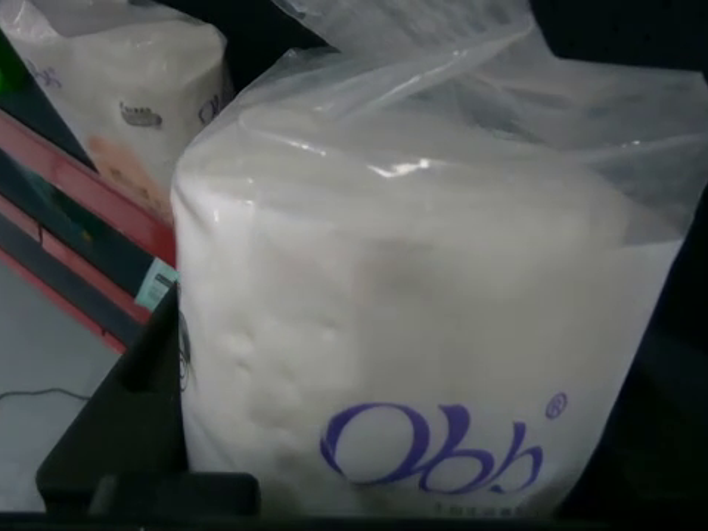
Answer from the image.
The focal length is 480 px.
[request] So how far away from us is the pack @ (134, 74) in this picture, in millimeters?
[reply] The pack @ (134, 74) sits about 269 mm away.
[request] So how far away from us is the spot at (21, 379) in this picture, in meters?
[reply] The spot at (21, 379) sits about 1.272 m away.
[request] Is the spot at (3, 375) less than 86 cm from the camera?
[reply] no
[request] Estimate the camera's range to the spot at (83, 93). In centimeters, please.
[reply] Maybe 30.3 cm.
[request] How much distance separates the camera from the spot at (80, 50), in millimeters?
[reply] The depth is 280 mm.
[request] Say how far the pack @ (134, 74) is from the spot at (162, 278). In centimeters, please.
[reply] Roughly 56.6 cm in a straight line.
